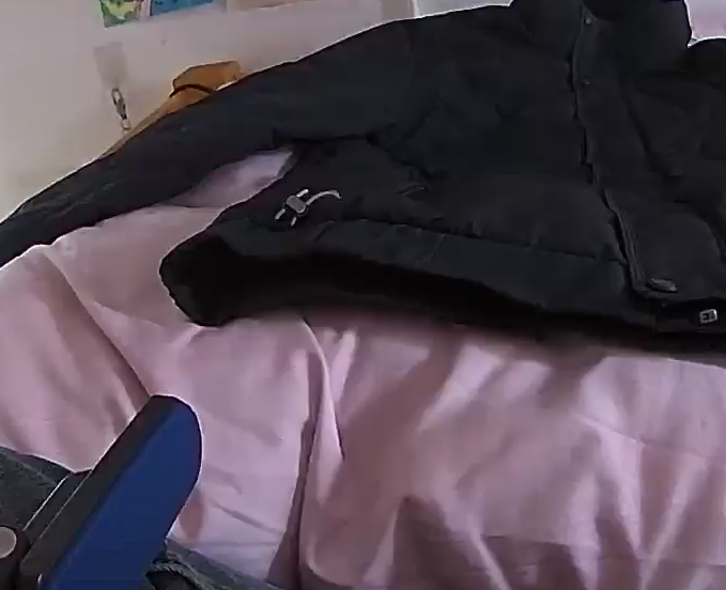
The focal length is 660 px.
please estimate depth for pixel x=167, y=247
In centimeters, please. Approximately 36.8 centimeters.
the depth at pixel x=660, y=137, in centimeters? Roughly 57.9 centimeters from the viewpoint.
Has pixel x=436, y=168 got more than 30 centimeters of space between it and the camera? yes
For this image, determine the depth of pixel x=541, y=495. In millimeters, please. About 225 millimeters from the camera.
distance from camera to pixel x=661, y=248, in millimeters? Close to 284 millimeters.
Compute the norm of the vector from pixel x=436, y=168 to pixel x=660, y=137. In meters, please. Estimated: 0.226 meters.
